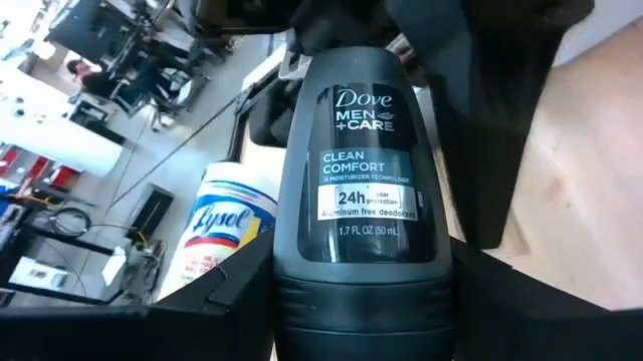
Q1. How far would the fingers have to move in a straight line to touch the dark grey Dove deodorant tube at (359,170)? Reply in plain English.
A1. Distance from the claw tips to the dark grey Dove deodorant tube at (359,170) is estimated at 3.7 centimeters.

